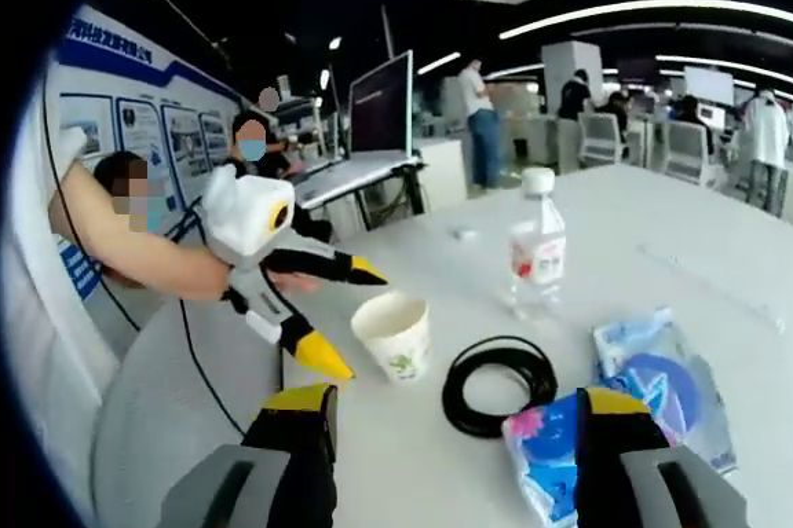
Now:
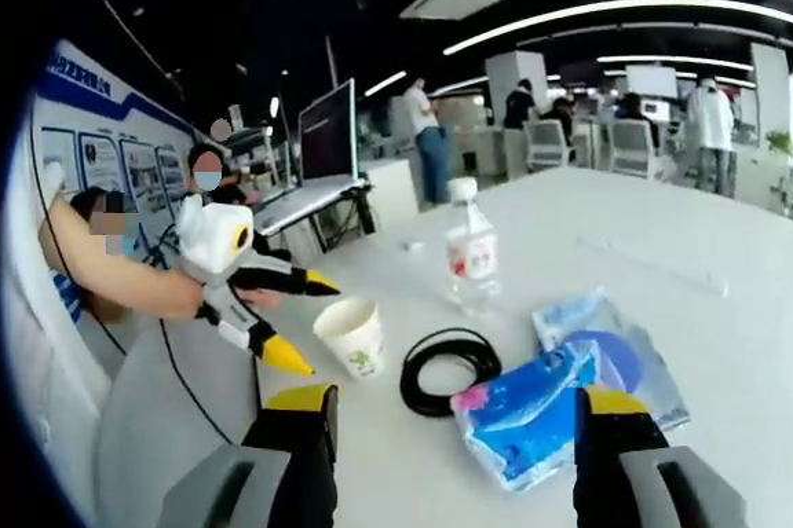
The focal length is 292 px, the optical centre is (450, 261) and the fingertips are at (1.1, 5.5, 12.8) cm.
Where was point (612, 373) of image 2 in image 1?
[676, 411]
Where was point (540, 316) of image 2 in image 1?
[603, 335]
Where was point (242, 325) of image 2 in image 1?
[274, 317]
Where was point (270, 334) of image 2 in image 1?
[306, 331]
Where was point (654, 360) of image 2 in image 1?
[712, 398]
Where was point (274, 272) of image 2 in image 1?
[315, 256]
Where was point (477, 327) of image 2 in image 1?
[533, 338]
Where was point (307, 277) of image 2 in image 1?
[352, 264]
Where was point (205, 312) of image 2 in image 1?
[232, 297]
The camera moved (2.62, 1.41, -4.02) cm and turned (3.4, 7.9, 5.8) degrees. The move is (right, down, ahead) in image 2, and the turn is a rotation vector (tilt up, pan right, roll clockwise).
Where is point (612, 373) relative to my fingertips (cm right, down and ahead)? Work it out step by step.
Match in image 1: (676, 411)
Lens distortion: too large to triangulate
Estimated depth: about 21.1 cm
Right of the camera: about 14.0 cm
Down from the camera: about 9.7 cm
From the fingertips = (right, down, depth) - fingertips = (14.0, 9.7, 21.1) - (1.1, 5.5, 12.8) = (12.9, 4.2, 8.3) cm
Would closing now pinch that exact spot? no
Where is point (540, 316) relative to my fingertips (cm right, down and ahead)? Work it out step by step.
Match in image 1: (603, 335)
Lens distortion: too large to triangulate
Estimated depth: about 33.9 cm
Right of the camera: about 10.9 cm
Down from the camera: about 6.8 cm
From the fingertips = (right, down, depth) - fingertips = (10.9, 6.8, 33.9) - (1.1, 5.5, 12.8) = (9.8, 1.3, 21.1) cm
Would closing now pinch that exact spot? no
